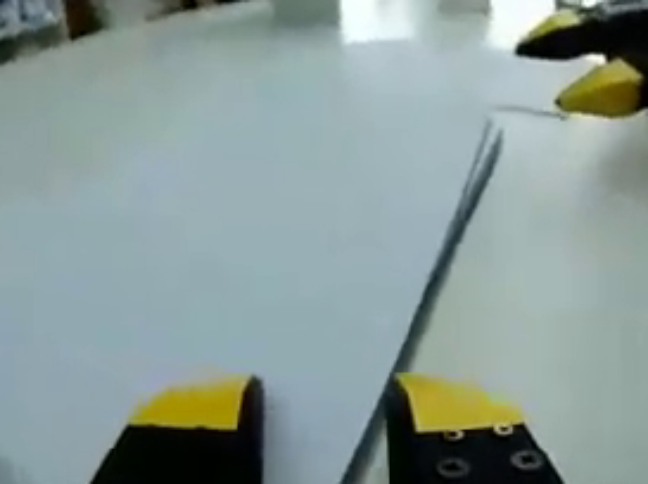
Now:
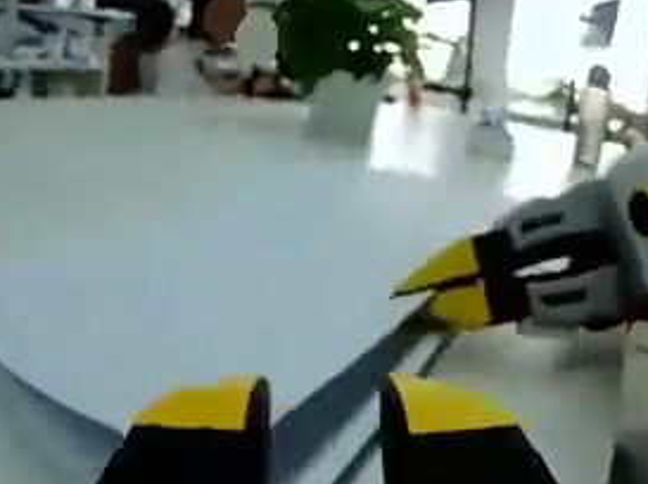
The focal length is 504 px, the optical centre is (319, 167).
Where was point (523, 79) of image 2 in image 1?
out of view
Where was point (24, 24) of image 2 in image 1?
out of view
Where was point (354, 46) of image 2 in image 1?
out of view
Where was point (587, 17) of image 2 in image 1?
out of view
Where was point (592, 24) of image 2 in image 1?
out of view
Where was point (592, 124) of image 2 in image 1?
out of view
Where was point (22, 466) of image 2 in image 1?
out of view
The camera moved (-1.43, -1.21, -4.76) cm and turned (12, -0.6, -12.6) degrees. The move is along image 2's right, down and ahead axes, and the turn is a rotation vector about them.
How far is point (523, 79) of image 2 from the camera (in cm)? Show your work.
In image 1: out of view, so can't triangulate
Depth by eye ≈ 537.6 cm
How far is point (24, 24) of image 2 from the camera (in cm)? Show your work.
In image 1: out of view, so can't triangulate
Depth by eye ≈ 442.6 cm
